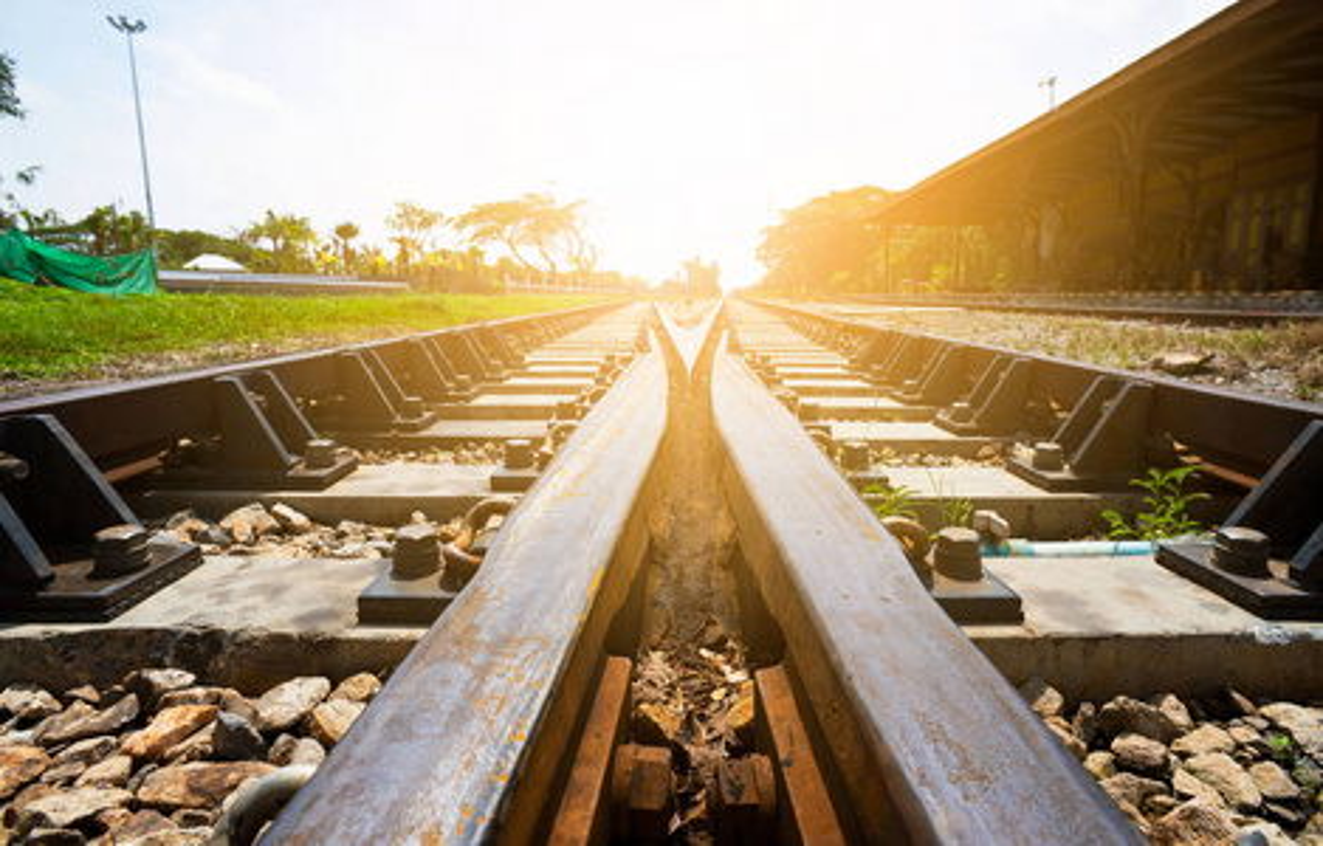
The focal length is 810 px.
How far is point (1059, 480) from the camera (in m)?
0.891
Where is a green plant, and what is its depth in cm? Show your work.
Pixel: (1157, 509)
Edge pixels: (1112, 537), (1197, 469)
Span in pixels = √((1197 − 1112)² + (537 − 469)²) = 109 px
Real span ≈ 11.4 cm
Depth = focal length × real span ÷ span in pixels = 810 × 11.4 ÷ 109 = 84.7 cm
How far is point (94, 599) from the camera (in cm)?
63.1
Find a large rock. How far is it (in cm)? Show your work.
Pixel: (196, 785)
Edge pixels: (139, 796), (272, 768)
Span in pixels = √((272 − 139)² + (796 − 768)²) = 136 px
Real span ≈ 9.1 cm
Depth = focal length × real span ÷ span in pixels = 810 × 9.1 ÷ 136 = 54.2 cm
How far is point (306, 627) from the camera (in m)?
0.625
